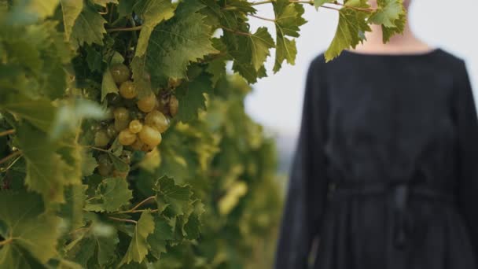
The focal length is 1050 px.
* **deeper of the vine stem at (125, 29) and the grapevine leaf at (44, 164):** The vine stem
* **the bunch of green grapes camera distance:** 4.8 ft
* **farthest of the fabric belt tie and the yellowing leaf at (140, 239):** The fabric belt tie
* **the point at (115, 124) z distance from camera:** 4.8 ft
